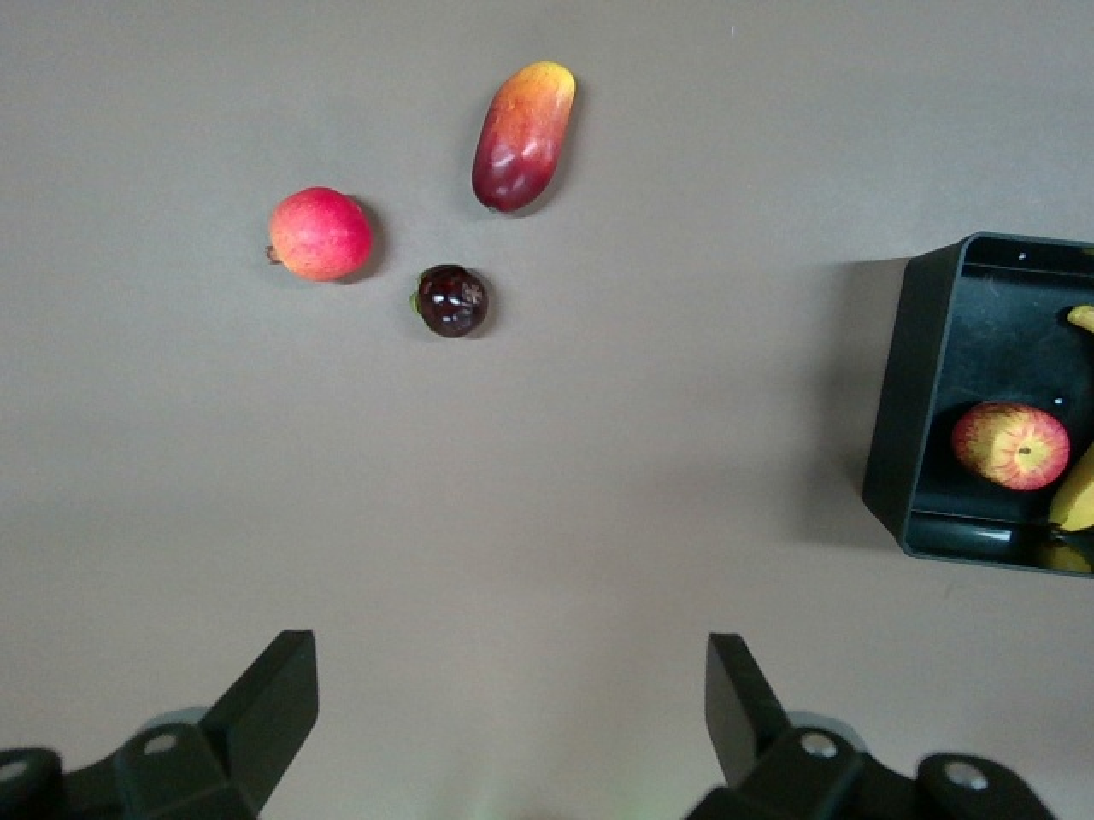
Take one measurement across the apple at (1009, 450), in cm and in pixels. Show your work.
Physical span ≈ 6.6 cm
Endpoints: (998, 484), (1025, 405)
Span in the image = sqrt((1025 - 998)^2 + (484 - 405)^2) = 83 px
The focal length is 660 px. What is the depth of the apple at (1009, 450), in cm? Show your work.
Depth = focal length * physical span / span in the image = 660 * 6.6 / 83 = 52.5 cm
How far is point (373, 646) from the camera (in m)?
0.656
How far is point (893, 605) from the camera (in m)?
0.616
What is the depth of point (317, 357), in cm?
60.7
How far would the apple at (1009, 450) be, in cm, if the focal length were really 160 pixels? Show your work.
Depth = focal length * physical span / span in the image = 160 * 6.6 / 83 = 12.7 cm
